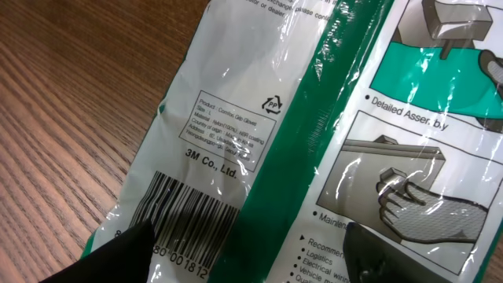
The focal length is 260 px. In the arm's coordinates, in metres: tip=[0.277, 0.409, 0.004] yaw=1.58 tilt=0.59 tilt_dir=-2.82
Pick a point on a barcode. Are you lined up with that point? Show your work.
Barcode: at (192, 219)
Going straight down, the gripper lands at: (251, 230)
Gap right in the picture ≈ -0.024 m
Gap up in the picture ≈ 0.003 m
Picture right, in the arm's axes = (cos(yaw), sin(yaw)) = (cos(1.58), sin(1.58)) = (-0.009, 1.000)
Picture up, in the arm's axes = (-sin(yaw), cos(yaw)) = (-1.000, -0.009)
Move = gap right * picture right + gap up * picture up = -0.024 * (-0.009, 1.000) + 0.003 * (-1.000, -0.009) = (-0.003, -0.024) m
New position = tip + move = (0.277, 0.409) + (-0.003, -0.024) = (0.274, 0.385) m
Length of the move = sqrt((-0.003)^2 + (-0.024)^2) = 0.024 m
Lined up (within 0.02 m)? 0.024 >= 0.02, so no
